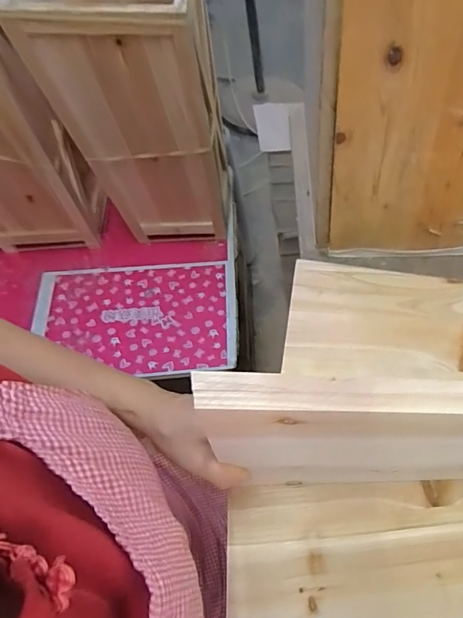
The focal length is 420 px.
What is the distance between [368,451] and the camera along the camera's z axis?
33.6cm

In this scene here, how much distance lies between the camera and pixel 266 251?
1662 mm

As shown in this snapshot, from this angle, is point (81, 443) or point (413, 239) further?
point (413, 239)

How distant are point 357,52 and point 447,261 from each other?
0.320 meters

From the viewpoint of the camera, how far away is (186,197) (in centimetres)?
96.1

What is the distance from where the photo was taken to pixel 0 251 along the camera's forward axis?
111.3cm

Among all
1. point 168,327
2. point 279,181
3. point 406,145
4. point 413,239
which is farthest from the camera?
point 279,181

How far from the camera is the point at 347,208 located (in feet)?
1.903

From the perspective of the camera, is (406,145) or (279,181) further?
(279,181)

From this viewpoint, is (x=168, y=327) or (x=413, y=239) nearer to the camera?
(x=413, y=239)

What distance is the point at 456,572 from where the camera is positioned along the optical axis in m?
0.349

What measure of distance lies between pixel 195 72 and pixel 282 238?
524mm

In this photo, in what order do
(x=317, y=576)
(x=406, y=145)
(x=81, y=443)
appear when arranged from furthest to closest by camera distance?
(x=406, y=145) → (x=317, y=576) → (x=81, y=443)

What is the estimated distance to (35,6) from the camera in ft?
2.352

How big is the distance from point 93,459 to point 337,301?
0.387 m

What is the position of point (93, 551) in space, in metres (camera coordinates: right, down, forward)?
(-0.066, 0.124, 0.215)

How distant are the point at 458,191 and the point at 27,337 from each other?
522mm

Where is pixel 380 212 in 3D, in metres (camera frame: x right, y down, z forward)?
(0.211, -0.128, 0.574)

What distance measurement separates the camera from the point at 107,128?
849 mm

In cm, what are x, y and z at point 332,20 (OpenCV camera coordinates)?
(10.3, -26.1, 43.2)

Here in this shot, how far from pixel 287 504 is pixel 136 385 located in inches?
7.86

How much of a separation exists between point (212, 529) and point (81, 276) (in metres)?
0.677

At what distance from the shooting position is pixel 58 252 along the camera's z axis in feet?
3.622
